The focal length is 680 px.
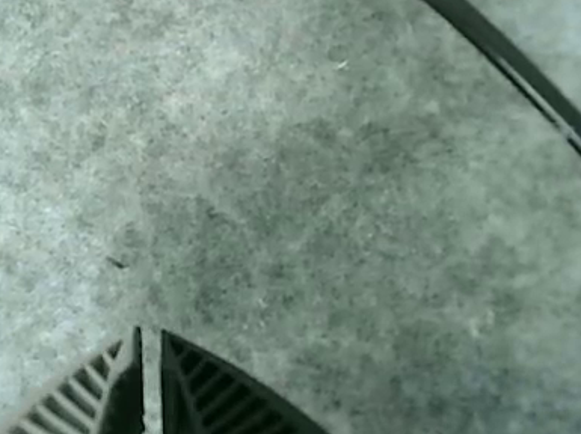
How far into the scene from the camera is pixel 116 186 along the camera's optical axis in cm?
12.7

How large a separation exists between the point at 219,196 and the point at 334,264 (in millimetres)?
24

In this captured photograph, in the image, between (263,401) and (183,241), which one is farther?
(183,241)

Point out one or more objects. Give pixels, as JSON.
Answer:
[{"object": "black cord", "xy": [495, 48]}]

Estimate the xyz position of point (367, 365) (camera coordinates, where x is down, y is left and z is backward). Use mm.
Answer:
(27, -14, -124)

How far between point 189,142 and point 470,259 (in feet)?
0.176

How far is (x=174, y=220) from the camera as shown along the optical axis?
12.6 centimetres

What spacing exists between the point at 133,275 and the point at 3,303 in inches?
1.06

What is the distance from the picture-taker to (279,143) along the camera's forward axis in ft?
0.409

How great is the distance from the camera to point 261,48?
0.125 meters

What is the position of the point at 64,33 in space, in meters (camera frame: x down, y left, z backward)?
(-0.035, 0.043, -0.128)

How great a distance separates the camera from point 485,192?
121 mm

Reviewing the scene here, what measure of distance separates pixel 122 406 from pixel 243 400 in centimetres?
1.9

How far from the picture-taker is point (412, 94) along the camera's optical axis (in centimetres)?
12.1

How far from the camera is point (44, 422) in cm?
9.2

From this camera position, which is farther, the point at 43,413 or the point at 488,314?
the point at 488,314

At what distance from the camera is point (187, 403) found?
3.92 inches
